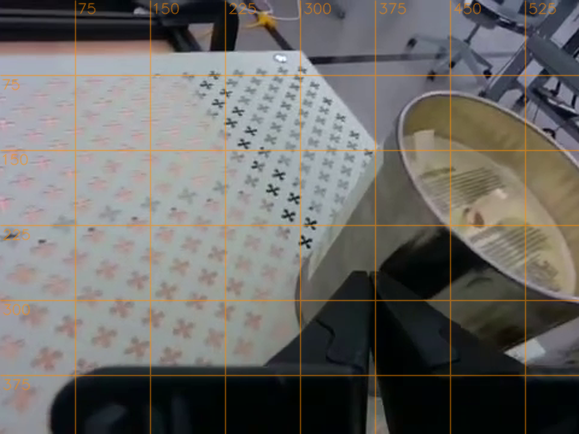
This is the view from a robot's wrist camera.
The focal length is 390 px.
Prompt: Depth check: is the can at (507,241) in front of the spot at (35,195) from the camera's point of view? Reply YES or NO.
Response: YES

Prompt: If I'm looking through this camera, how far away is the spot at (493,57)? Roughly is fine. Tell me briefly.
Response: Roughly 2720 mm.

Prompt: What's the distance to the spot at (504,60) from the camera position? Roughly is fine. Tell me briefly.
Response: I'd say 2675 mm.

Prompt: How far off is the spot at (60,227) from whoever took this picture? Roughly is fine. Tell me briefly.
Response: Depth: 144 mm.

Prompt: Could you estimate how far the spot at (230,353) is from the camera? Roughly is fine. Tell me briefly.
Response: The camera is 134 mm from the spot at (230,353).

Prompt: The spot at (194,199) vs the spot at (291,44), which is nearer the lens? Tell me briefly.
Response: The spot at (194,199) is nearer the lens.

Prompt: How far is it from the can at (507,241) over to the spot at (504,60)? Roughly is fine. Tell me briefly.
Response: About 3183 mm apart.

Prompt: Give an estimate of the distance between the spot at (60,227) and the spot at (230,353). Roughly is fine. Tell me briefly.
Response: Best guess: 74 mm.

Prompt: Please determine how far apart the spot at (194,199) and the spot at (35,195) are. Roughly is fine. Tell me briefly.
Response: Straight line: 55 mm.

